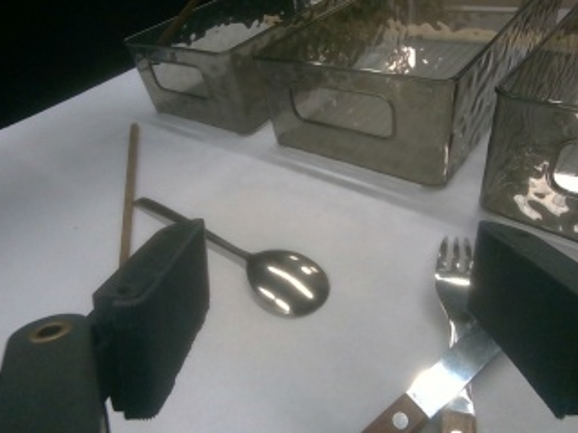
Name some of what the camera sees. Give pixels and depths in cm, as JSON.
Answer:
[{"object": "counter", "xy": [29, 208], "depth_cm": 33.7}]

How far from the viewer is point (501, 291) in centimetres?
8.9

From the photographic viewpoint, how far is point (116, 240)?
284 mm

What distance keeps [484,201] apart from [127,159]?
304mm

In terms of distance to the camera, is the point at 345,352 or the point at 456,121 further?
the point at 456,121

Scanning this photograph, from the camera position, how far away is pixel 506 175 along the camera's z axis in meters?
0.207

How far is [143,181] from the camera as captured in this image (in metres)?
0.336

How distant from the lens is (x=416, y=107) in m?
0.225

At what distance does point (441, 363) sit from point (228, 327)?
10.7cm

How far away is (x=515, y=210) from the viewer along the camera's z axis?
215 millimetres

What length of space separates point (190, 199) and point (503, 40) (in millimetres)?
241

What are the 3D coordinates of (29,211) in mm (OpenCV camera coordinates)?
(-216, -4, 334)

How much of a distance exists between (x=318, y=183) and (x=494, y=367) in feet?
0.543

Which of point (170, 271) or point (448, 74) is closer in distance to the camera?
point (170, 271)

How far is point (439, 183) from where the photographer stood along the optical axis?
0.252m

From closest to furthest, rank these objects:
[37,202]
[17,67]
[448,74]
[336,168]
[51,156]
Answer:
[336,168], [37,202], [448,74], [51,156], [17,67]

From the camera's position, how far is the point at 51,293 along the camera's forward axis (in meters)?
0.256

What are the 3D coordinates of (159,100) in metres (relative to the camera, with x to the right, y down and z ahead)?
(-0.136, -0.123, 0.420)
